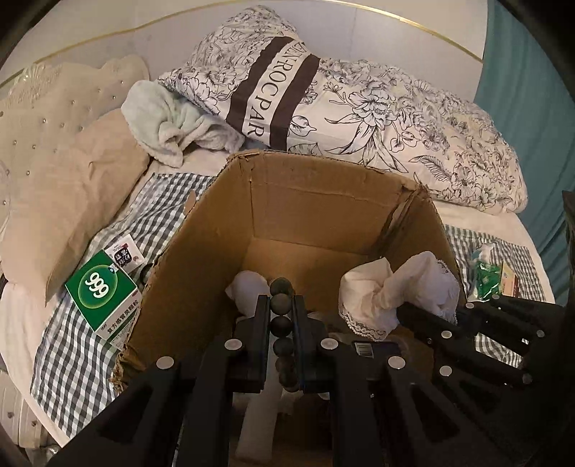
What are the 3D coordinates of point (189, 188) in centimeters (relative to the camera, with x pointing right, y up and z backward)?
(-18.4, 12.0, -41.9)

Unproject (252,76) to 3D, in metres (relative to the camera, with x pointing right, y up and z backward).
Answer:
(-0.054, 0.345, -0.351)

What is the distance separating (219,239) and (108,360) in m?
0.221

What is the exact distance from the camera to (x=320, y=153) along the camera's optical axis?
413mm

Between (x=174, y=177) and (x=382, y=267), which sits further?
(x=174, y=177)

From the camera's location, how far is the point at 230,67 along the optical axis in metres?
0.376

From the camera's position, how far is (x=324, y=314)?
261 mm

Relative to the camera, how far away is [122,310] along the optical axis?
19.1cm

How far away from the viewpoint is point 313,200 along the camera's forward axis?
0.875ft

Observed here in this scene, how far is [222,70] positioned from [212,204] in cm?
42.1

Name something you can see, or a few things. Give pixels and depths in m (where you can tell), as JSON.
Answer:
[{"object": "dark bead bracelet", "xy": [281, 323]}, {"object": "small sachet", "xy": [124, 255], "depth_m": 0.296}, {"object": "floral pillow", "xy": [377, 118], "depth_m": 0.371}, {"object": "open cardboard box", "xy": [306, 194], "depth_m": 0.262}]

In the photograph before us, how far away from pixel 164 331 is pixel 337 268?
243 mm

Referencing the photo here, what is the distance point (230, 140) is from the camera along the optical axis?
49.6 centimetres

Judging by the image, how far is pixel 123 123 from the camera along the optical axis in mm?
396

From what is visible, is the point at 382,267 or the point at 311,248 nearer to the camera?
the point at 382,267

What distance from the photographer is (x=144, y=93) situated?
405 millimetres

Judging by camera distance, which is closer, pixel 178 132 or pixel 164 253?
pixel 164 253

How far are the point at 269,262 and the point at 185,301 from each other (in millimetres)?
161
